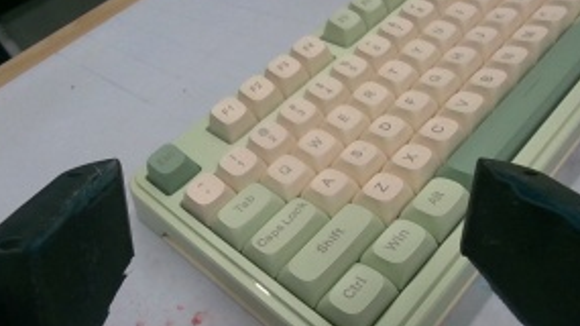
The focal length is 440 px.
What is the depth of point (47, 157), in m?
0.287
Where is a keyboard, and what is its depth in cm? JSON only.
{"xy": [467, 66], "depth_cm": 20.1}
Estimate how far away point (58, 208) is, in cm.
7.9
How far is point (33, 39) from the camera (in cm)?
148.5
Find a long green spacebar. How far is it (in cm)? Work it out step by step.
Pixel: (501, 137)
Edges: (513, 88), (544, 117)
Span in the image = sqrt((544 - 513)^2 + (117 - 88)^2) = 42 px
Actual span ≈ 1.8 cm
Distance = focal length * actual span / span in the image = 440 * 1.8 / 42 = 18.9 cm
